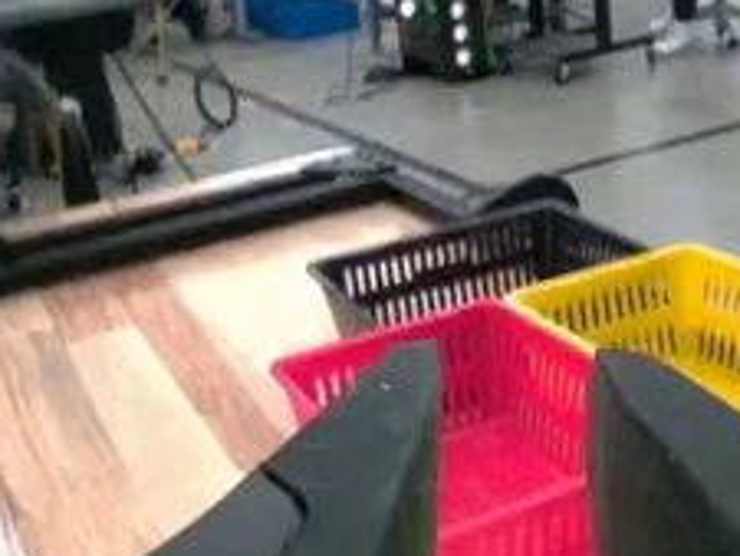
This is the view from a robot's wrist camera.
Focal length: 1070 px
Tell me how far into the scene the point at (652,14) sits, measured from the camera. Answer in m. roughly 5.229 m
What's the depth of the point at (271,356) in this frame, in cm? roughly 60.2 cm
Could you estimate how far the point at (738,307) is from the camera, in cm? roughly 49.6 cm
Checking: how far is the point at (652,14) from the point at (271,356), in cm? roughly 504.9 cm
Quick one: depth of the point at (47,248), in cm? roughly 78.4 cm
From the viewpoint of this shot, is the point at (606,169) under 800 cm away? yes
